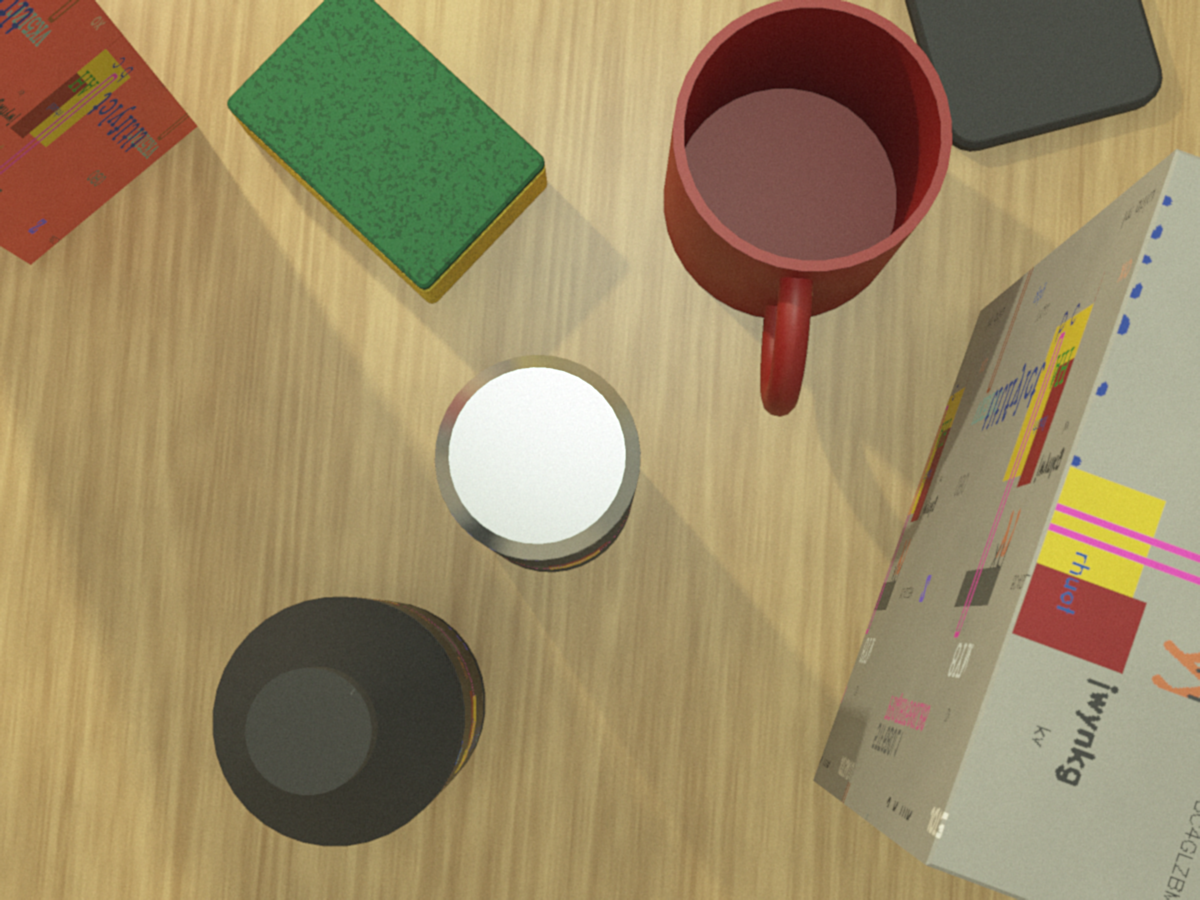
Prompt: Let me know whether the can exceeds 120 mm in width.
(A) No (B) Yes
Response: (A)

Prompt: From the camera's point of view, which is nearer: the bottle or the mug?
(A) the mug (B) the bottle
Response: (B)

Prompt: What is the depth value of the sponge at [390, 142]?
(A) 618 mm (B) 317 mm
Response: (A)

